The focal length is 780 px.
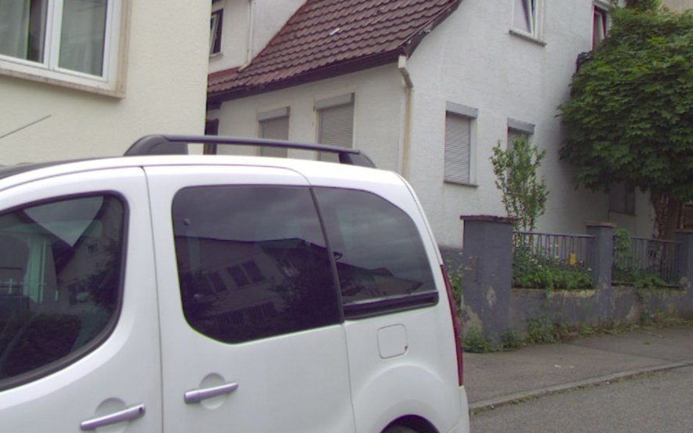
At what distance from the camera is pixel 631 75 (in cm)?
1300

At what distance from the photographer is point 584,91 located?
13.7 metres

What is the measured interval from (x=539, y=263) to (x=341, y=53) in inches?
160

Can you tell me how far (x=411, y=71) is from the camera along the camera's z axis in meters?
11.2

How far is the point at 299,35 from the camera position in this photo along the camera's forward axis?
1474 centimetres

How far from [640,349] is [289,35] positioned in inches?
327

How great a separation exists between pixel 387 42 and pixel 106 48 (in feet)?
16.4

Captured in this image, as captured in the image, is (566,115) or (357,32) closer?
(357,32)

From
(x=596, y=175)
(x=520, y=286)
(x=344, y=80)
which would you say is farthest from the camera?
(x=596, y=175)

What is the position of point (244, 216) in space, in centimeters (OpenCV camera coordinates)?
(-38, 0, 286)

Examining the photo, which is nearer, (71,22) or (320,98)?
(71,22)

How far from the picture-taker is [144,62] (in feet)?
25.0

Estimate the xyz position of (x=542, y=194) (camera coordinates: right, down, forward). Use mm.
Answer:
(2662, -313, 11598)

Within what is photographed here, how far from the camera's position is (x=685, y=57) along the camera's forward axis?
12.8 meters

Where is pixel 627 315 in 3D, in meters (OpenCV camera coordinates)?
(3.90, 1.35, 12.07)

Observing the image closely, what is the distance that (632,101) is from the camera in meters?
12.8

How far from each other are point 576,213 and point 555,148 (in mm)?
1193

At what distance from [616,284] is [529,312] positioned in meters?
1.87

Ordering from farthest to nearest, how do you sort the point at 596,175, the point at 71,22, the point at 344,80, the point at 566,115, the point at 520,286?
the point at 566,115, the point at 596,175, the point at 344,80, the point at 520,286, the point at 71,22

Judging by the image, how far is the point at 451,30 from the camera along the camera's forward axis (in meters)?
12.2

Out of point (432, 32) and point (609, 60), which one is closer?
point (432, 32)

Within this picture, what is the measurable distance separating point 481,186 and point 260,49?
5294mm

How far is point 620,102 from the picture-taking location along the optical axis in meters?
12.8
